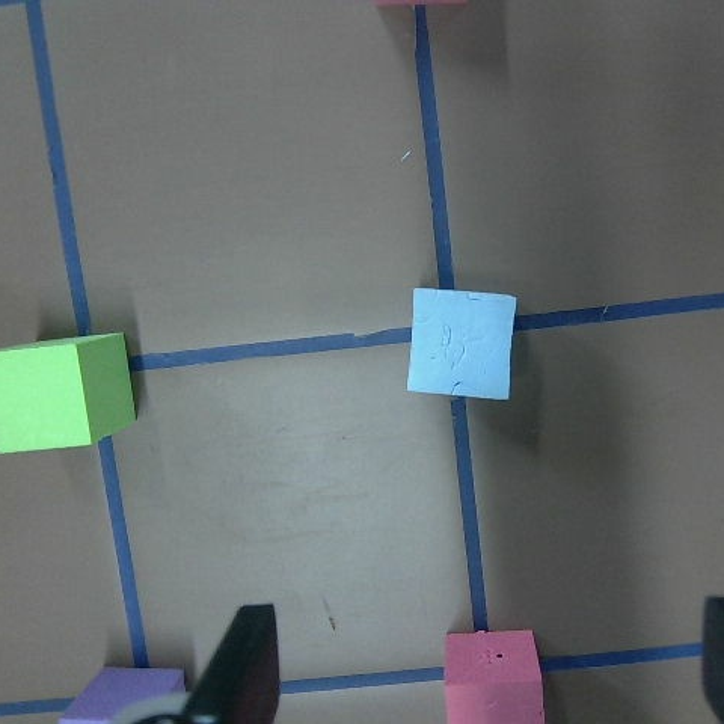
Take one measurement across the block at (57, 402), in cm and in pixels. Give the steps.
Actual span ≈ 6.3 cm
Edge pixels: (49, 340), (63, 447)
Span in the image = √((63 − 49)² + (447 − 340)²) = 108 px
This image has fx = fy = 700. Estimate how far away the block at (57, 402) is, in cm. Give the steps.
Distance from the camera = focal length × actual span ÷ span in the image = 700 × 6.3 ÷ 108 = 40.8 cm
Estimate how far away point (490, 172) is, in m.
0.437
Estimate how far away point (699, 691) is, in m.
0.484
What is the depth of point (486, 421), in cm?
46.0
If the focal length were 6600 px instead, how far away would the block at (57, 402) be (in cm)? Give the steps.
Distance from the camera = focal length × actual span ÷ span in the image = 6600 × 6.3 ÷ 108 = 385.0 cm
